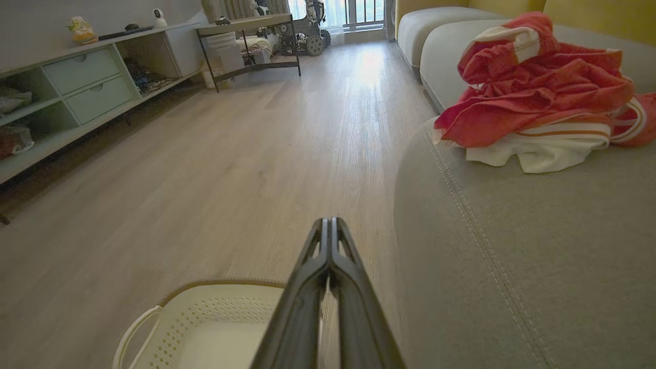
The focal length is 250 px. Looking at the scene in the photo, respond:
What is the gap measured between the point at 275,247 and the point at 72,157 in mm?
1611

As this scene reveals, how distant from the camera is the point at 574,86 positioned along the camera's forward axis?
232 mm

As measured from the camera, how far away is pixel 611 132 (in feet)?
0.739

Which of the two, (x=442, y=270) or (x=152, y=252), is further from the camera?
(x=152, y=252)

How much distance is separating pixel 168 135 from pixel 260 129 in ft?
1.976

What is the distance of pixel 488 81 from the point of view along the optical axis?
0.892ft

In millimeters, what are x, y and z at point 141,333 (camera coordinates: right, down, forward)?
(-413, 336, 555)

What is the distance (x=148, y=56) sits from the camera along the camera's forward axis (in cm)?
191.9

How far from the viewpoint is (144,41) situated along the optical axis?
6.074 feet

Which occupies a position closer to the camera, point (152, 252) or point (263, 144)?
point (152, 252)

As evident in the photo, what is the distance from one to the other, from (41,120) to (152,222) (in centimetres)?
110.5

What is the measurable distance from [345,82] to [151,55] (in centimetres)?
149.7

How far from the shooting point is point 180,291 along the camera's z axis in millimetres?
441

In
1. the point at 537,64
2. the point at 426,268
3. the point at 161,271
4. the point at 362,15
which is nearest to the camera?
the point at 537,64

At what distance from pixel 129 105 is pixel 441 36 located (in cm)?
181.3

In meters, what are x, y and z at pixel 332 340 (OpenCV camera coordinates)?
(0.013, 0.312, 0.502)

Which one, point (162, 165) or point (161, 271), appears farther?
point (162, 165)

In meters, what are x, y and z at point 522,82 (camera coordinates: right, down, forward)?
(0.198, -0.103, 0.251)

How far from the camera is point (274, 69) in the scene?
2.654 meters

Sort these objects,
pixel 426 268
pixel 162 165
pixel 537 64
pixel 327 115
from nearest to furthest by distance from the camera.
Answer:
pixel 537 64, pixel 426 268, pixel 162 165, pixel 327 115

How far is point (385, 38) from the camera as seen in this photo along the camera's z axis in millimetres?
3355

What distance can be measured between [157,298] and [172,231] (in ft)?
0.828

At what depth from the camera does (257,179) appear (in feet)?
3.311
